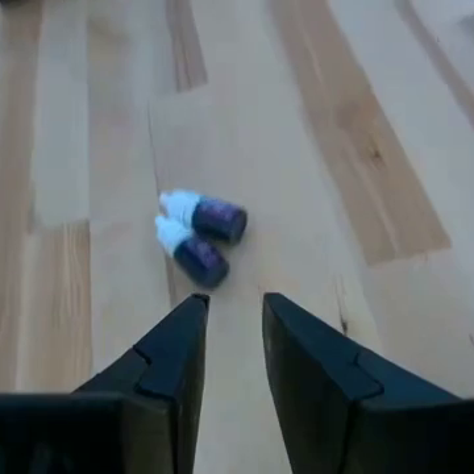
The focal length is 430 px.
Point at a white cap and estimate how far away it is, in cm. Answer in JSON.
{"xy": [182, 199], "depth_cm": 22.3}
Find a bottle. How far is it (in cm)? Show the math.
Position in the image: (192, 252)
Edges: (176, 261), (199, 238)
Span in pixels = √((199 - 176)² + (261 - 238)²) = 33 px
True span ≈ 1.6 cm
Distance from the camera = focal length · true span / span in pixels = 430 · 1.6 / 33 = 20.8 cm
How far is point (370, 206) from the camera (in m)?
0.21
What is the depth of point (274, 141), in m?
0.24
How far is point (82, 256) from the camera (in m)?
0.24
